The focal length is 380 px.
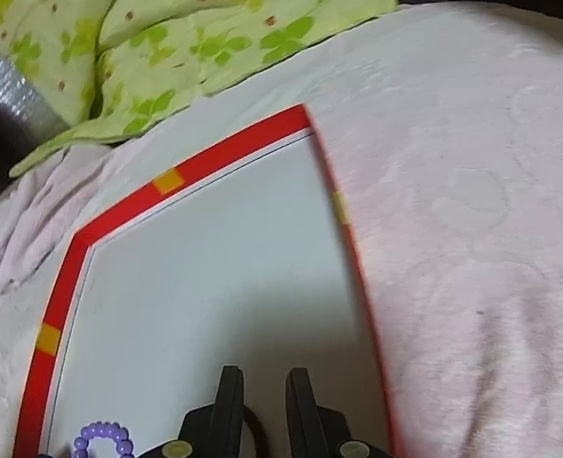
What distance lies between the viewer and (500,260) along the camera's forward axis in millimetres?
176

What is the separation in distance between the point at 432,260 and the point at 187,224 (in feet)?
0.636

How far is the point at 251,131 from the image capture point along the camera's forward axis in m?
0.309

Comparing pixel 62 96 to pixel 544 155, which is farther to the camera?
pixel 62 96

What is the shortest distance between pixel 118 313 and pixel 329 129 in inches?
9.11

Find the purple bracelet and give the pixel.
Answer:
[105,442]

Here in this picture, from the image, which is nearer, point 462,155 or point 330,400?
point 330,400

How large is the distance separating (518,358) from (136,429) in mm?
211

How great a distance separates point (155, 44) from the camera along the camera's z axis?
65.5cm

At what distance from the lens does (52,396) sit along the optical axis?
24.5cm

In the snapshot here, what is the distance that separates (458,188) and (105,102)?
0.780 m

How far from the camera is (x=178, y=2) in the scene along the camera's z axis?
0.615 m

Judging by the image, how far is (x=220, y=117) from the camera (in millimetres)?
458

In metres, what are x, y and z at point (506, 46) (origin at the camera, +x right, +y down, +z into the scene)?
(0.228, -0.193, 0.306)

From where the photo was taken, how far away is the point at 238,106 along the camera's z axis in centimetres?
45.6

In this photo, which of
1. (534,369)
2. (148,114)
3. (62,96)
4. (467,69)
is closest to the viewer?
(534,369)

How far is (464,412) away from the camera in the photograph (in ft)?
0.446

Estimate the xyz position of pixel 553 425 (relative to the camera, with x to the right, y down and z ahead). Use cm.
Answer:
(11.5, 7.5, 11.2)
